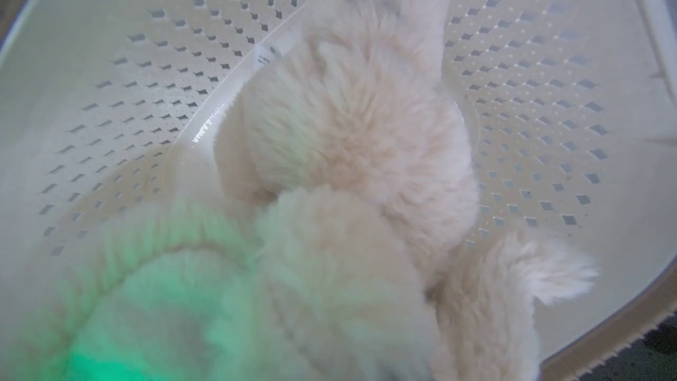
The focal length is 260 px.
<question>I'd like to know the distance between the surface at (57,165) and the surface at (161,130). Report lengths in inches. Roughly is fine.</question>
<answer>It's about 3 in.</answer>
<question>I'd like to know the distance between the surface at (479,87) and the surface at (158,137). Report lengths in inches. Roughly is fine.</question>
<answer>It's about 9 in.</answer>
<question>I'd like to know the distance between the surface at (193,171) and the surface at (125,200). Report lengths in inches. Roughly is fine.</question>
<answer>It's about 2 in.</answer>
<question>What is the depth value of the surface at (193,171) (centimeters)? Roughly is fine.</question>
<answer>22 cm or so.</answer>
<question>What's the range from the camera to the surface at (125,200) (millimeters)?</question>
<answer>175 mm or so.</answer>
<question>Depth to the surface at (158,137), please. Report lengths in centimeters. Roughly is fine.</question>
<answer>The camera is 18 cm from the surface at (158,137).</answer>
